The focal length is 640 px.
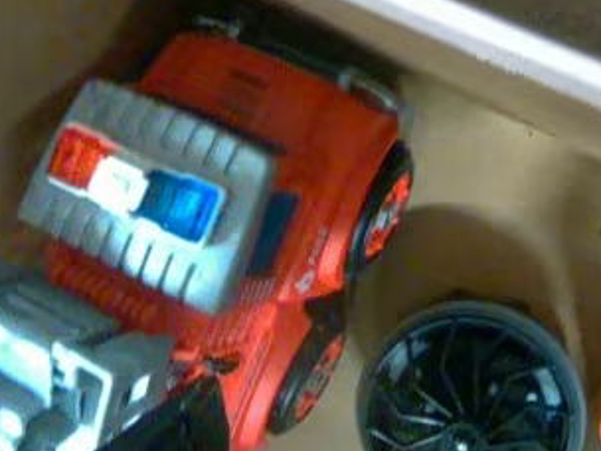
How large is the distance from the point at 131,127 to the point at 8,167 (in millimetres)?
31

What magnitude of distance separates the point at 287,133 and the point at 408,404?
0.218 ft

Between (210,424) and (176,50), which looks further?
(176,50)

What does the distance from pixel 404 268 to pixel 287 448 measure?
0.060m

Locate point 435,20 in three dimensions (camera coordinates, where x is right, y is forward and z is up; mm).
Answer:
(16, 71, 24)

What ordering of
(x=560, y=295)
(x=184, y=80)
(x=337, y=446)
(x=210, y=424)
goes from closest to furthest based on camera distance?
(x=210, y=424) < (x=184, y=80) < (x=560, y=295) < (x=337, y=446)

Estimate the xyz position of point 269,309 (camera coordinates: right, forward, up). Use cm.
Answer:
(-0.6, 13.5, -1.7)

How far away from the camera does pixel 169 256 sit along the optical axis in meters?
0.113

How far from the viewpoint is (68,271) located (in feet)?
0.395

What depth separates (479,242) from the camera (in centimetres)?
16.2

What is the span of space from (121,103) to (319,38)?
0.182 feet

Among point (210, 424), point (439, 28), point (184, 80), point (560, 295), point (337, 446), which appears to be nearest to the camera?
point (439, 28)

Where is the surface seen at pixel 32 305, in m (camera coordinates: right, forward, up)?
(-0.041, 0.112, -0.012)

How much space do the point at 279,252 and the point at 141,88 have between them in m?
0.044

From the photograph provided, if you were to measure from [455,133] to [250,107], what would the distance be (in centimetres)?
5.8

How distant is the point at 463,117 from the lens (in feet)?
0.526

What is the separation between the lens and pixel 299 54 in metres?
0.146

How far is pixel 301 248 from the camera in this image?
133mm

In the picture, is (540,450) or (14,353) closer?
(14,353)

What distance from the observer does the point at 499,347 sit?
13.8 cm

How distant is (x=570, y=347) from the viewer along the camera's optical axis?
0.157 m

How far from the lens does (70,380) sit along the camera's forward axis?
4.17 inches

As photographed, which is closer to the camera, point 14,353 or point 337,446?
point 14,353
